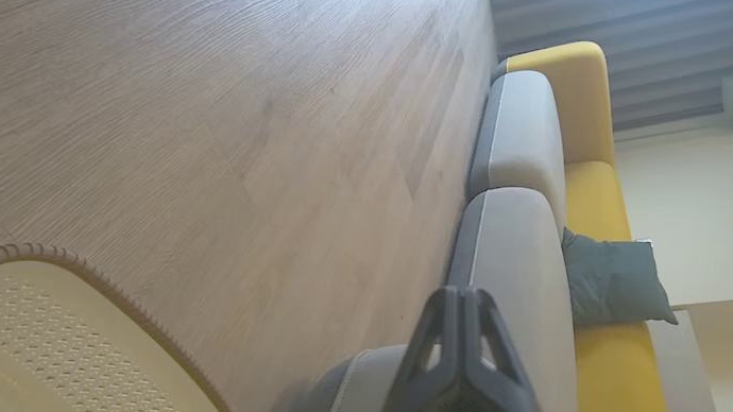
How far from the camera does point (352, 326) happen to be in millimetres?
1050

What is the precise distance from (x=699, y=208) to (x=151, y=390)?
2.861 m

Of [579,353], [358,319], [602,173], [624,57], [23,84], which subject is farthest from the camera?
[624,57]

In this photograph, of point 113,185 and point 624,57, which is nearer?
point 113,185

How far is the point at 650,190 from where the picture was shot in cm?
285.4

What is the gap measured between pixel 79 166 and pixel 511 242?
1217 mm

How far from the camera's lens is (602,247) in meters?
1.987

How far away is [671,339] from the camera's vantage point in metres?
1.869

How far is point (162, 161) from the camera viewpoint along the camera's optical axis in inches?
27.30

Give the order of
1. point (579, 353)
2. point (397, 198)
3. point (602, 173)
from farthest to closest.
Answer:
point (602, 173) → point (579, 353) → point (397, 198)

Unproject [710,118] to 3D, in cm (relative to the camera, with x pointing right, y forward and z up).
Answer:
(229.4, 317.3, 61.1)

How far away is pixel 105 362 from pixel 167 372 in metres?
0.049

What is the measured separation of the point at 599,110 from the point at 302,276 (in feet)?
7.705

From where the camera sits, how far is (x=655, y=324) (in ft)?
6.426

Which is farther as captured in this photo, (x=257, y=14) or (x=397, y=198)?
(x=397, y=198)

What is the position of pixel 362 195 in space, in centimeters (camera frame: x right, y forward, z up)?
(-0.7, 117.8, 2.1)

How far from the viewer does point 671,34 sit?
10.027 feet

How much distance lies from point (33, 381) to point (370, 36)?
1086 mm

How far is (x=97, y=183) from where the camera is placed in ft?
1.992

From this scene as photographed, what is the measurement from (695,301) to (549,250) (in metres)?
1.088

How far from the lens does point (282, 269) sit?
87.8cm

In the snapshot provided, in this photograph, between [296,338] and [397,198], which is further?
[397,198]

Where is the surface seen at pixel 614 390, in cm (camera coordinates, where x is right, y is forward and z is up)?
(81.5, 158.1, -61.6)
